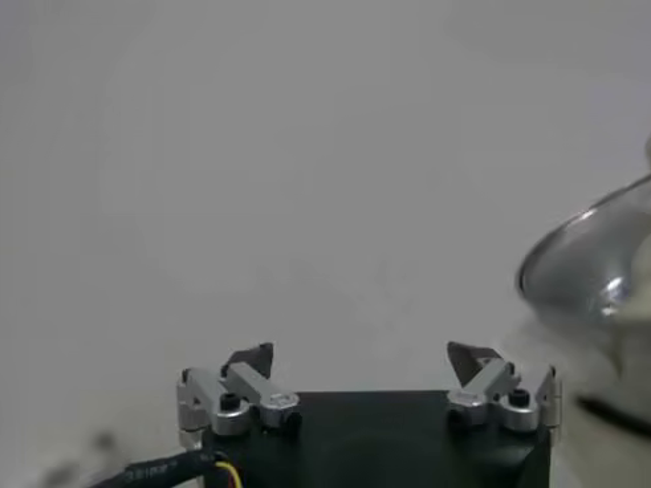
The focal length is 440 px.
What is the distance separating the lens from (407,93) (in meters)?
0.546

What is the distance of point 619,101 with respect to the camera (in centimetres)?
54.2

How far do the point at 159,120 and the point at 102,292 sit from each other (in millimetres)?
232

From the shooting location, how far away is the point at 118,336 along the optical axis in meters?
0.568

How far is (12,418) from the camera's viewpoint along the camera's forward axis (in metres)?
0.574

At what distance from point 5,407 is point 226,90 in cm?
50.1

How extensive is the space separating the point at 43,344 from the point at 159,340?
0.152m

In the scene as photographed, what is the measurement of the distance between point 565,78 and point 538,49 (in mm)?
50

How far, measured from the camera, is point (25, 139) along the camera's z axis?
0.553 meters

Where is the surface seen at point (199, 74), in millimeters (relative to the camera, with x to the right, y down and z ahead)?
(-157, -210, 546)

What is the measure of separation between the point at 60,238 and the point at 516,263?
0.586m

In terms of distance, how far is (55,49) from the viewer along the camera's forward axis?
0.542 metres

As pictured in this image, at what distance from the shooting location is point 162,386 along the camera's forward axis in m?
0.568

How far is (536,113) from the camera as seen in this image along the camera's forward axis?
0.545 meters

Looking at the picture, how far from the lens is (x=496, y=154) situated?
54.9 cm

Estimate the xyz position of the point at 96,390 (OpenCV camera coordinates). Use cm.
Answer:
(-29.9, 19.1, 57.1)

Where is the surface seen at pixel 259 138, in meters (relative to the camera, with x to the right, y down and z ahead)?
(-0.083, -0.133, 0.553)

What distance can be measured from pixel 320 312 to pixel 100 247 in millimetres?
293
